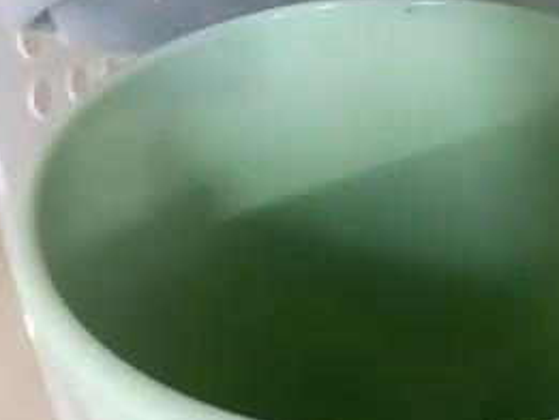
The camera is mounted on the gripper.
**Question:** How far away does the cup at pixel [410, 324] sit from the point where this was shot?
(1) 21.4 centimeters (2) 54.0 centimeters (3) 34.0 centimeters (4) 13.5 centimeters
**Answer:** 4

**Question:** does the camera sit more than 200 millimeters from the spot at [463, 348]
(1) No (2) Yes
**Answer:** 1

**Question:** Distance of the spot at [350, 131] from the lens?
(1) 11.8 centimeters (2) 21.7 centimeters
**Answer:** 1

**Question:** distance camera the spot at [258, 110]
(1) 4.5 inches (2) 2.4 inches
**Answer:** 1

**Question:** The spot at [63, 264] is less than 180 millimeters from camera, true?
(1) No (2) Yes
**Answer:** 2

